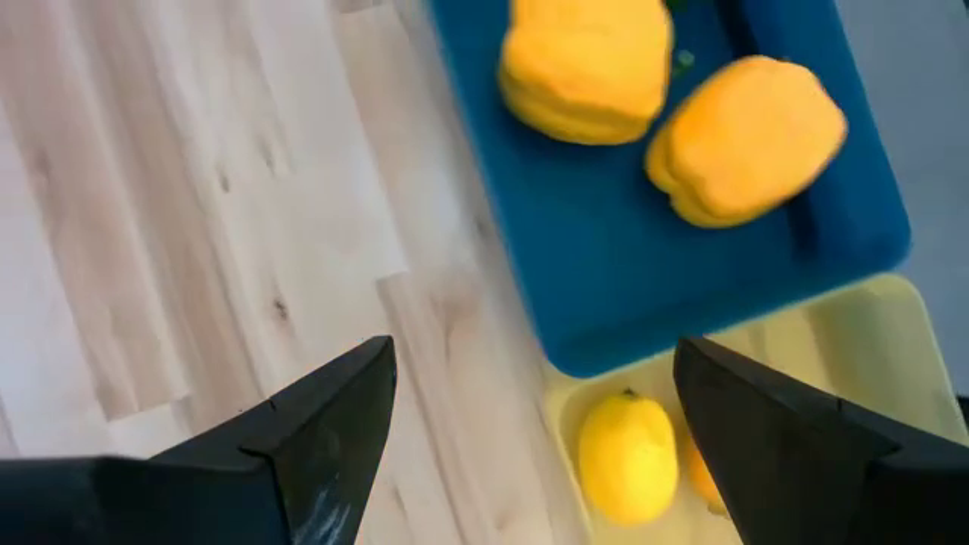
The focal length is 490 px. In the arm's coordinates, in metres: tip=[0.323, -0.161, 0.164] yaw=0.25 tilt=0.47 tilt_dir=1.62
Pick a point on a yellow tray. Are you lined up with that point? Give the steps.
Yellow tray: pixel (850, 341)
Spot straight below the gripper: (480, 342)
Offset right in the image ≈ 0.209 m
Offset up in the image ≈ 0.001 m
Image right, in the arm's axes = (cos(yaw), sin(yaw)) = (cos(0.25), sin(0.25)) = (0.969, 0.247)
Image up, in the arm's axes = (-sin(yaw), cos(yaw)) = (-0.247, 0.969)
Move = offset right × image right + offset up × image up = 0.209 × (0.969, 0.247) + 0.001 × (-0.247, 0.969) = (0.202, 0.053) m
New position = tip + move = (0.323, -0.161) + (0.202, 0.053) = (0.525, -0.108) m
Distance to move = √(0.202² + 0.053²) = 0.209 m
Lined up (within 0.02 m)? 0.209 ≥ 0.02, so no
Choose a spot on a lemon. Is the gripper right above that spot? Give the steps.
Lemon: pixel (627, 438)
Spot straight below the gripper: (480, 342)
Offset right in the image ≈ 0.069 m
Offset up in the image ≈ -0.045 m
Image right, in the arm's axes = (cos(yaw), sin(yaw)) = (cos(0.25), sin(0.25)) = (0.969, 0.247)
Image up, in the arm's axes = (-sin(yaw), cos(yaw)) = (-0.247, 0.969)
Move = offset right × image right + offset up × image up = 0.069 × (0.969, 0.247) + (-0.045) × (-0.247, 0.969) = (0.078, -0.027) m
New position = tip + move = (0.323, -0.161) + (0.078, -0.027) = (0.401, -0.188) m
Distance to move = √(0.078² + (-0.027)²) = 0.083 m
Lined up (within 0.02 m)? 0.083 ≥ 0.02, so no
